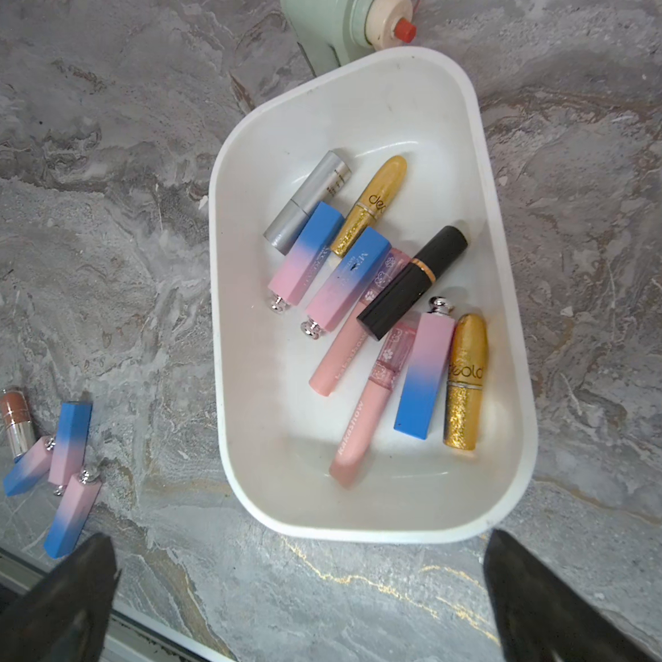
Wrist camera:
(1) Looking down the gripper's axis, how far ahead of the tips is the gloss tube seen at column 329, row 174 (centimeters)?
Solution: 23.1cm or so.
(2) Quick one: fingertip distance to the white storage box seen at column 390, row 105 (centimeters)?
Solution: 25.1cm.
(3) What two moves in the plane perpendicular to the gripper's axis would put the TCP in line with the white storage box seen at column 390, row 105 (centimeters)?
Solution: It's 5.3cm to the right and 10.3cm up.
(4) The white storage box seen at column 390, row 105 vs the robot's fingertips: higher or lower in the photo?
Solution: In the photo, the white storage box seen at column 390, row 105 appears higher than the robot's fingertips.
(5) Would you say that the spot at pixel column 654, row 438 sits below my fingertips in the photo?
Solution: No.
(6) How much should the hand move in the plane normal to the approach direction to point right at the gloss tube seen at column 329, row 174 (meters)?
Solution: Shift 0.016m to the right and 0.063m up.
